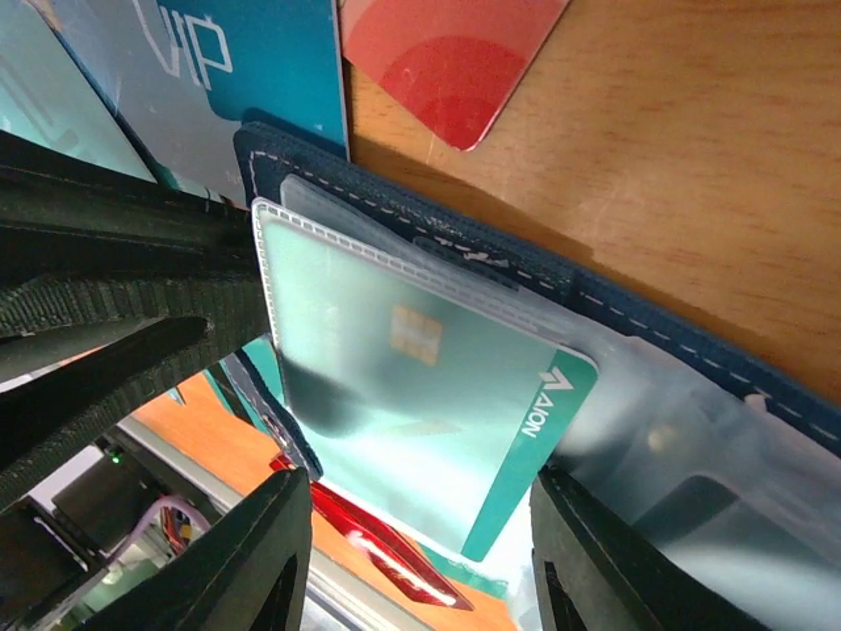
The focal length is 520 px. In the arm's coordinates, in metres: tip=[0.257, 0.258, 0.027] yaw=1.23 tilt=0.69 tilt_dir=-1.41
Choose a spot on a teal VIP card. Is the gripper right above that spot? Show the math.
Teal VIP card: pixel (434, 408)
Going straight down, the gripper lands at: (445, 462)
Error right in the picture ≈ -0.003 m
Error up in the picture ≈ 0.016 m
Picture right, in the arm's axes = (cos(yaw), sin(yaw)) = (cos(1.23), sin(1.23)) = (0.334, 0.942)
Picture up, in the arm's axes = (-sin(yaw), cos(yaw)) = (-0.942, 0.334)
Move = error right × picture right + error up × picture up = -0.003 × (0.334, 0.942) + 0.016 × (-0.942, 0.334) = (-0.016, 0.003) m
New position = tip + move = (0.257, 0.258) + (-0.016, 0.003) = (0.241, 0.261) m
Distance to move = √((-0.016)² + 0.003²) = 0.016 m
Lined up (within 0.02 m)? 0.016 < 0.02, so yes
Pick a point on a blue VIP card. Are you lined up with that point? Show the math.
Blue VIP card: pixel (185, 71)
Going straight down, the gripper lands at: (445, 462)
Error right in the picture ≈ -0.057 m
Error up in the picture ≈ 0.061 m
Picture right, in the arm's axes = (cos(yaw), sin(yaw)) = (cos(1.23), sin(1.23)) = (0.334, 0.942)
Picture up, in the arm's axes = (-sin(yaw), cos(yaw)) = (-0.942, 0.334)
Move = error right × picture right + error up × picture up = -0.057 × (0.334, 0.942) + 0.061 × (-0.942, 0.334) = (-0.076, -0.033) m
New position = tip + move = (0.257, 0.258) + (-0.076, -0.033) = (0.181, 0.225) m
Distance to move = √((-0.076)² + (-0.033)²) = 0.083 m
Lined up (within 0.02 m)? 0.083 ≥ 0.02, so no
